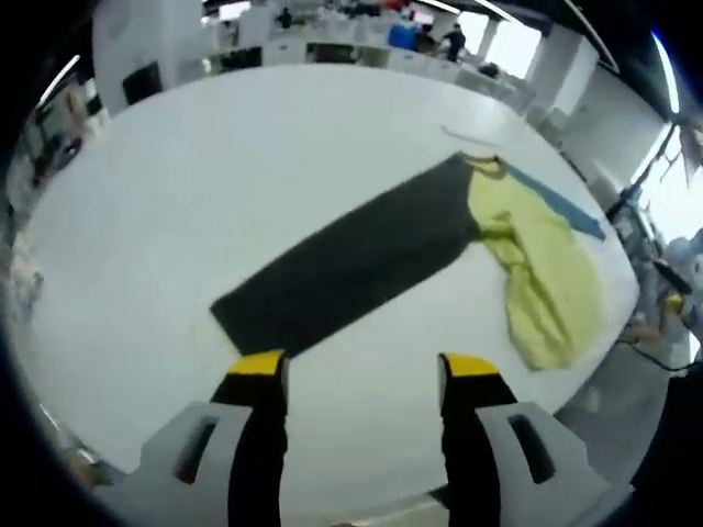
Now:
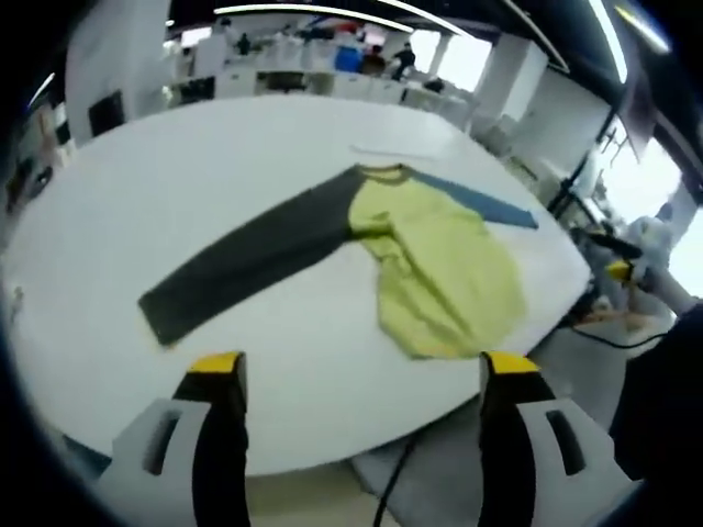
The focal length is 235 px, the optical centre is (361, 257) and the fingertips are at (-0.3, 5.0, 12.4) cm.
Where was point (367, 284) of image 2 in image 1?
[495, 292]
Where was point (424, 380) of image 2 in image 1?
[538, 392]
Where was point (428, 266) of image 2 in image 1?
[544, 275]
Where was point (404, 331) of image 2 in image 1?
[528, 342]
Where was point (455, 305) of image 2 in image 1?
[561, 317]
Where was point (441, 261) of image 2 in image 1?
[549, 270]
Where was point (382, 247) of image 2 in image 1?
[505, 251]
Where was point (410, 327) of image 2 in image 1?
[533, 339]
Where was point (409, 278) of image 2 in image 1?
[528, 286]
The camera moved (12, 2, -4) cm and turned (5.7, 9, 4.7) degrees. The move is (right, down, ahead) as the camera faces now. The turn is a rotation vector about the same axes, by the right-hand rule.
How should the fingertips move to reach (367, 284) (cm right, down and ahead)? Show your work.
Match in image 1: (495, 292)
Lens distortion: too large to triangulate
Depth by eye ~ 30.7 cm
Right of the camera = (x - centre x) * depth / focal length = (367 - 361) * 30.7 / 235 = 0.8 cm
Down from the camera = (y - centre y) * depth / focal length = (284 - 257) * 30.7 / 235 = 3.5 cm
From the fingertips = (right, down, depth) - fingertips = (0.8, 3.5, 30.7) - (-0.3, 5.0, 12.4) = (1.1, -1.5, 18.3) cm
Between the fingers? no
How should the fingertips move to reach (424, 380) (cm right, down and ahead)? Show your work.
Match in image 1: (538, 392)
Lens distortion: too large to triangulate
Depth by eye ~ 23.9 cm
Right of the camera ~ 7.4 cm
Down from the camera ~ 14.4 cm
From the fingertips = (right, down, depth) - fingertips = (7.4, 14.4, 23.9) - (-0.3, 5.0, 12.4) = (7.7, 9.4, 11.5) cm
Between the fingers? no
